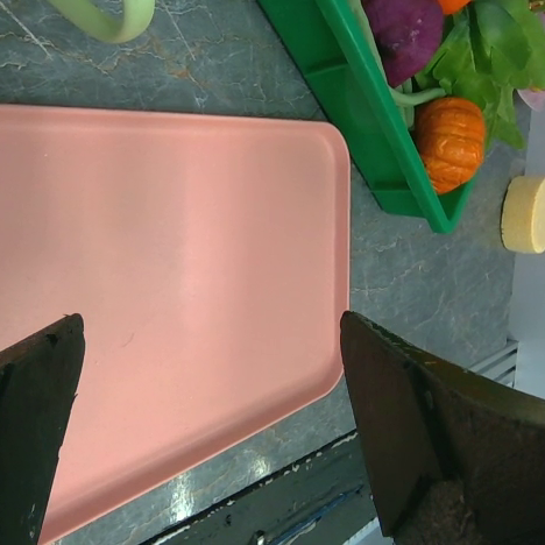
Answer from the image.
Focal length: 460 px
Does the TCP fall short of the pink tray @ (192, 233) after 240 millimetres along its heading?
No.
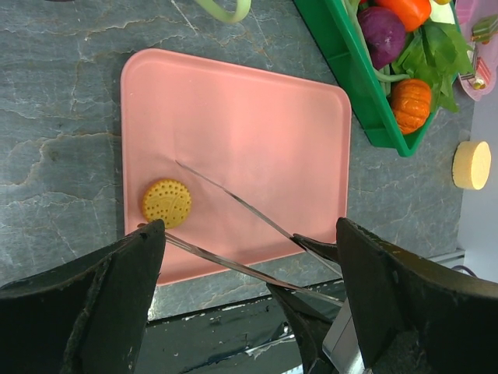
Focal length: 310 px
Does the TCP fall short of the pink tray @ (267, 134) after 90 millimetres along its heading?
Yes.
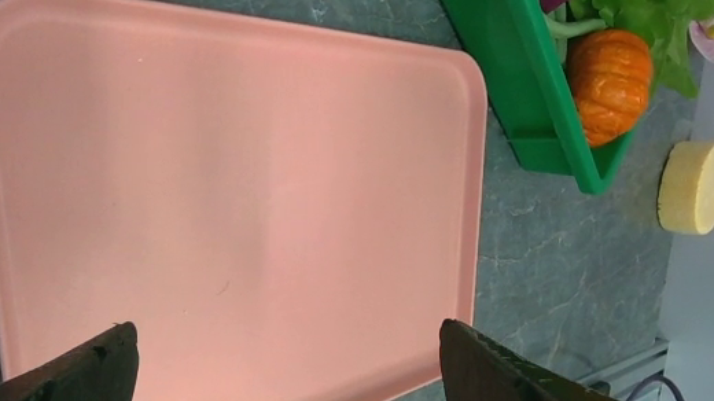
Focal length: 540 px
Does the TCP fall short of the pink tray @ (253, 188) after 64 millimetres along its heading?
Yes.
